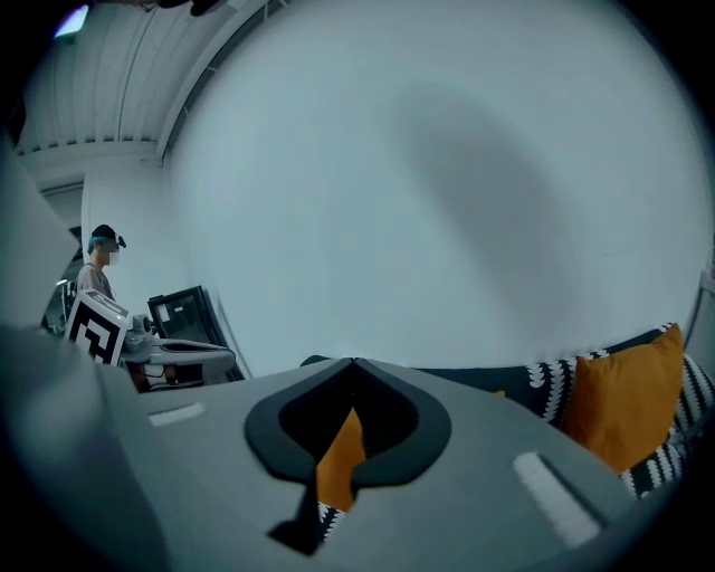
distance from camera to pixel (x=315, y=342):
24.8 in
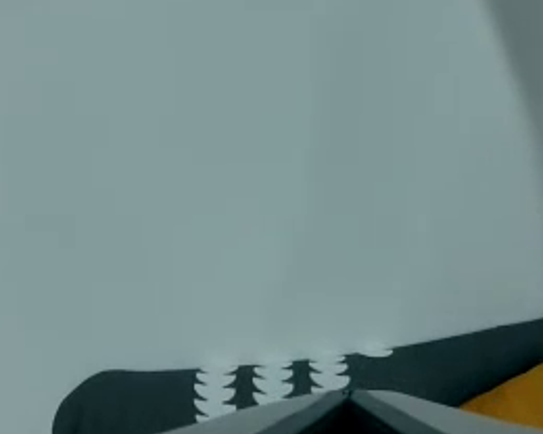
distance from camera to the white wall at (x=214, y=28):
13.1 in
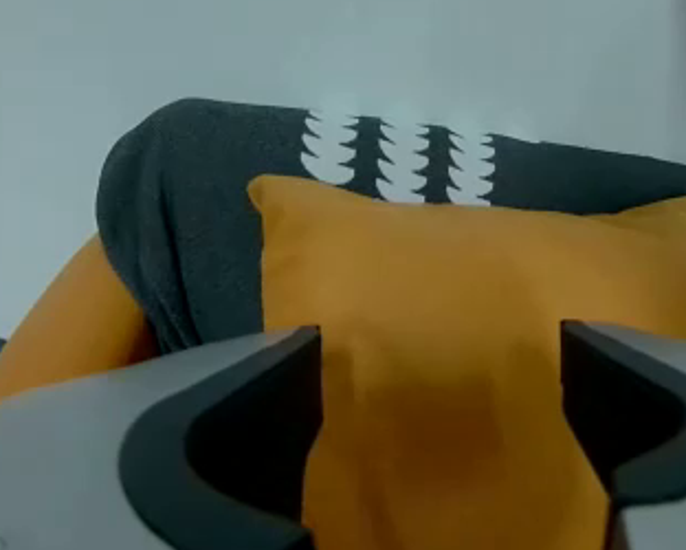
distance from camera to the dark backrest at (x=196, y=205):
11.5 in
